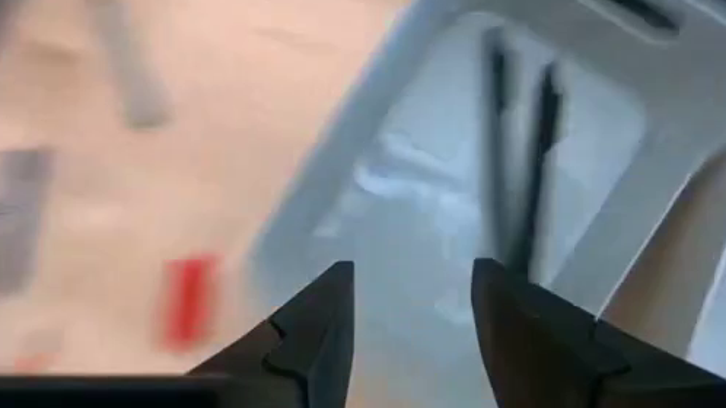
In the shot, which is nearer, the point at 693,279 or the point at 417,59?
the point at 693,279

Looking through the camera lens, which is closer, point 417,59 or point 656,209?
point 656,209

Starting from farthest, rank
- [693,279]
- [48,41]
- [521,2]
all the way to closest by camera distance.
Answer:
[48,41] > [521,2] > [693,279]

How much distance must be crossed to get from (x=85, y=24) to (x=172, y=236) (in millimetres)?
136

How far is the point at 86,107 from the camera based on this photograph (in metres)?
0.274

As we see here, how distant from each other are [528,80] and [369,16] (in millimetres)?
95

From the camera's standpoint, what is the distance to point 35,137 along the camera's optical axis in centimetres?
27.5

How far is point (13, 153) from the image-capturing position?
27.6 centimetres

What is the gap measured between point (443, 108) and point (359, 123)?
0.182ft

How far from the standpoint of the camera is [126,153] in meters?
0.272

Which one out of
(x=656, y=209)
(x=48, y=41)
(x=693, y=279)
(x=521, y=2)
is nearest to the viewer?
(x=693, y=279)

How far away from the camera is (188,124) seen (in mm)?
270

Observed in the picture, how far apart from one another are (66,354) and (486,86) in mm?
283

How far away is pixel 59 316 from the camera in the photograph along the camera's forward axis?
0.273 m

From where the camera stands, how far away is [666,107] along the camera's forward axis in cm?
22.6

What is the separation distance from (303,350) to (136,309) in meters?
0.242

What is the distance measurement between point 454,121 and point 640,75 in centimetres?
9.2

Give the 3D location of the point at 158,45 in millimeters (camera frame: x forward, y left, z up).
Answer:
(272, 119, 92)

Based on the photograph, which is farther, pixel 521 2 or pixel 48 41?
pixel 48 41

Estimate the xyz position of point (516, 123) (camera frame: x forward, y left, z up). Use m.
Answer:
(0.255, -0.084, 0.044)

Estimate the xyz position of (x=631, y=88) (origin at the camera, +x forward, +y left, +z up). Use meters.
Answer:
(0.237, -0.137, 0.059)

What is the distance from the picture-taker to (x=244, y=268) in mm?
267

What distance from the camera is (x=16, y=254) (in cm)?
27.5
